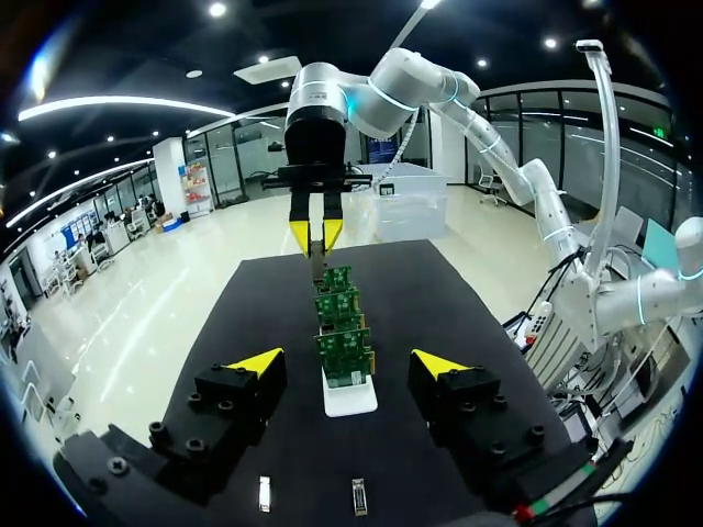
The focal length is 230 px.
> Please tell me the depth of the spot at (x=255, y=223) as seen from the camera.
381.3 cm
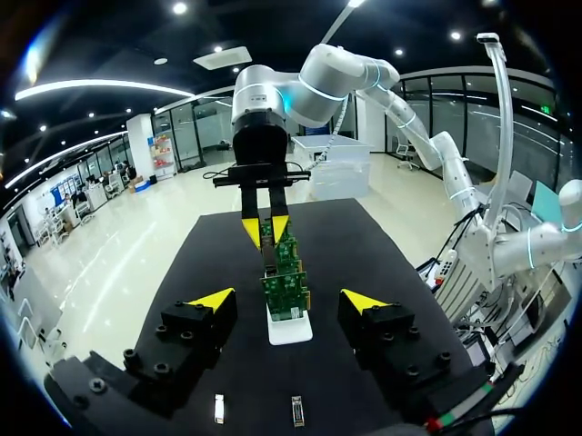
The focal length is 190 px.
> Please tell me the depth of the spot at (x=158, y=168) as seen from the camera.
466.0 cm
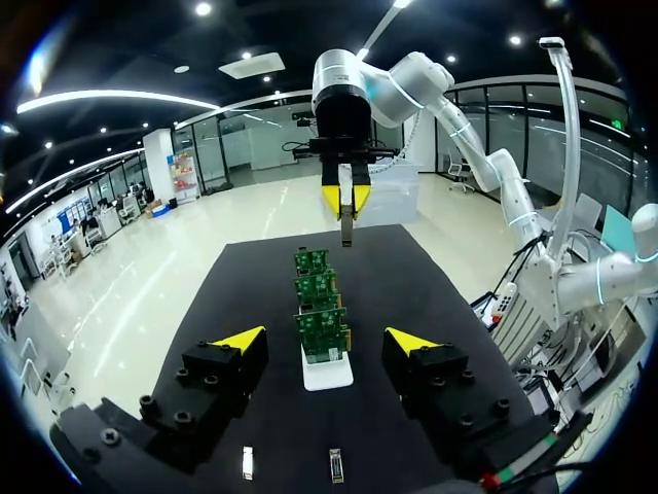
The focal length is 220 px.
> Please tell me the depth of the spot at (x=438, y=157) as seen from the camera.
506.8 cm
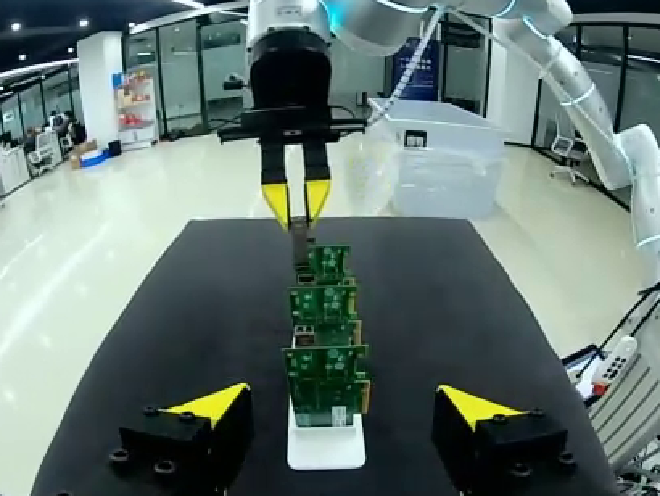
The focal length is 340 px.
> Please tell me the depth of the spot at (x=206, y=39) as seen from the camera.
479.5 cm
